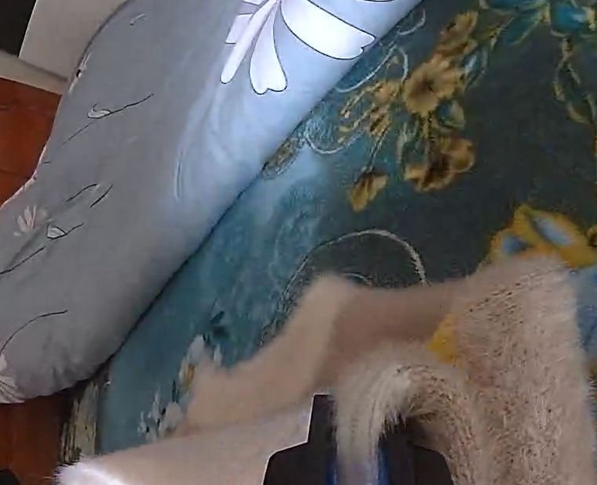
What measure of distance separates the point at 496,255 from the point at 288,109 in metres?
0.211

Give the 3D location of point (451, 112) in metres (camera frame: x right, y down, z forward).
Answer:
(0.073, -0.065, 0.221)

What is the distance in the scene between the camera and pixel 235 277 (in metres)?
0.380

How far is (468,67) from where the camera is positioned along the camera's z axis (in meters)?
0.220

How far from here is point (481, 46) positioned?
0.709 feet

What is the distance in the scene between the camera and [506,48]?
0.201 metres

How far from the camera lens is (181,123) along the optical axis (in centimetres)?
49.1

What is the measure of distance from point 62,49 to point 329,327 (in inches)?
75.16

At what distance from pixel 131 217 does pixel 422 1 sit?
41.7 cm

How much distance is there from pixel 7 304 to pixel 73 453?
0.331m

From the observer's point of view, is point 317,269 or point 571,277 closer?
point 571,277

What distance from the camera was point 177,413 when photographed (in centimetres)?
41.4

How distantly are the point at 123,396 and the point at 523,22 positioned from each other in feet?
2.027

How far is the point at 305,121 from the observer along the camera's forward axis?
364 millimetres

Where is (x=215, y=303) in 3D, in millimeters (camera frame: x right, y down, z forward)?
(-71, 50, 401)

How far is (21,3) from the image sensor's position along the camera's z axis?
144.3 centimetres

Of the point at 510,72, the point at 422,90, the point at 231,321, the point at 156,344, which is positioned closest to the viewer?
the point at 510,72

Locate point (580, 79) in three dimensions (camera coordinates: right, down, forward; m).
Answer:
(0.109, -0.068, 0.160)

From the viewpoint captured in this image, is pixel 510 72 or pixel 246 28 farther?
pixel 246 28

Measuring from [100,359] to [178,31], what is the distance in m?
0.767

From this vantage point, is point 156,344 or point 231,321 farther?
point 156,344

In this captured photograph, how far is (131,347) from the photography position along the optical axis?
62.8 centimetres

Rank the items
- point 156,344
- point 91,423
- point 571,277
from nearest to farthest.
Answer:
point 571,277
point 156,344
point 91,423
